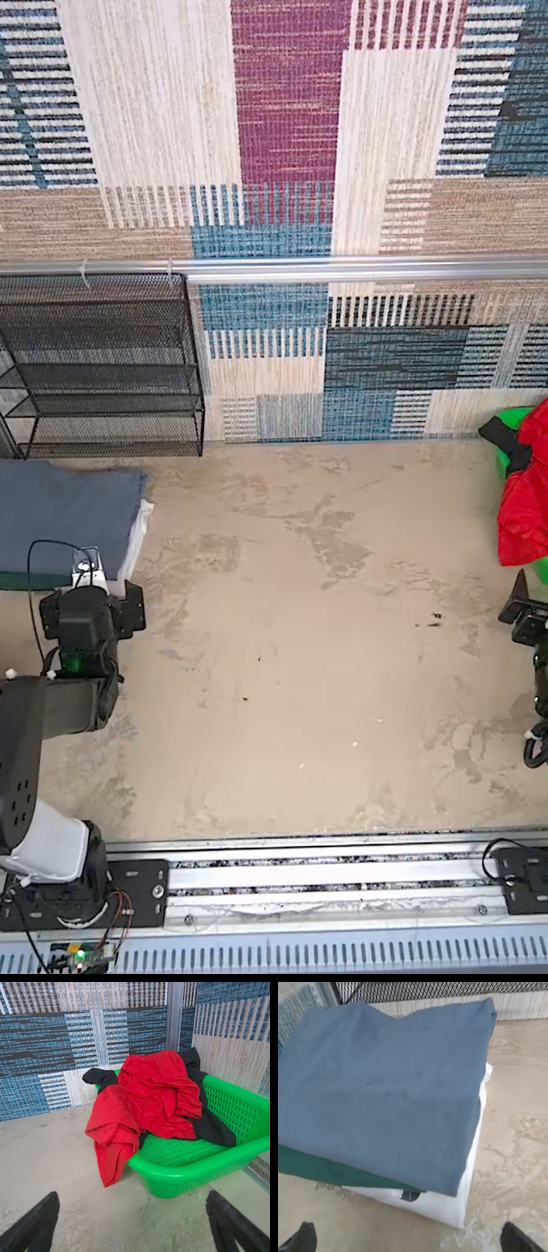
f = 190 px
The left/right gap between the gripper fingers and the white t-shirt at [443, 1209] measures 29 mm right.
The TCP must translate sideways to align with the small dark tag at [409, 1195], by 2 mm right.
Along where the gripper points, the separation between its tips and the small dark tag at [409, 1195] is 52 mm.
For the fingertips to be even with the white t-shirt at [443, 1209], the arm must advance 44 mm.
